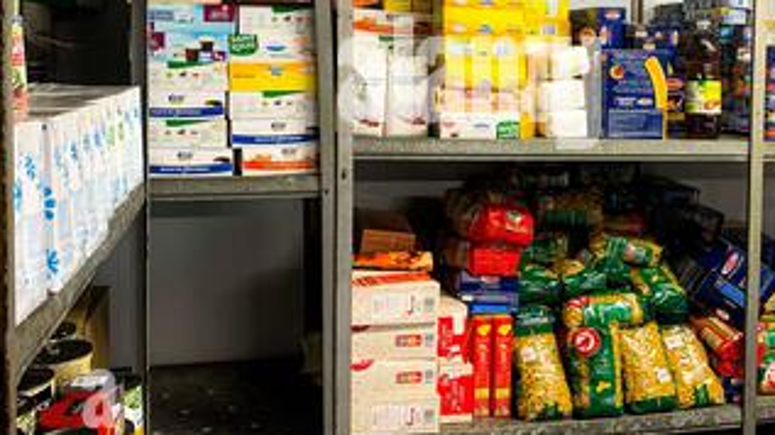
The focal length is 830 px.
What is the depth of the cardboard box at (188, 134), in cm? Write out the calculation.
Opposite edges: (148, 132), (228, 132)
Actual span ≈ 20.4 cm
Span in pixels = 228 - 148 = 80 px
Depth = focal length · actual span / span in pixels = 830 · 20.4 / 80 = 211.7 cm
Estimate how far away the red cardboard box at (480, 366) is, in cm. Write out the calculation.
Opposite edges: (480, 315), (480, 417)
Actual span ≈ 29.0 cm
Span in pixels = 417 - 315 = 102 px
Depth = focal length · actual span / span in pixels = 830 · 29.0 / 102 = 236.0 cm
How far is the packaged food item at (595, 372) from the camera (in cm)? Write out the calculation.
Opposite edges: (591, 326), (596, 417)
Actual span ≈ 26.0 cm
Span in pixels = √((596 - 591)² + (417 - 326)²) = 91 px
Depth = focal length · actual span / span in pixels = 830 · 26.0 / 91 = 237.1 cm
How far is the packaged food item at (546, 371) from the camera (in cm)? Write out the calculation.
Opposite edges: (532, 307), (545, 420)
Actual span ≈ 32.5 cm
Span in pixels = √((545 - 532)² + (420 - 307)²) = 114 px
Depth = focal length · actual span / span in pixels = 830 · 32.5 / 114 = 236.6 cm
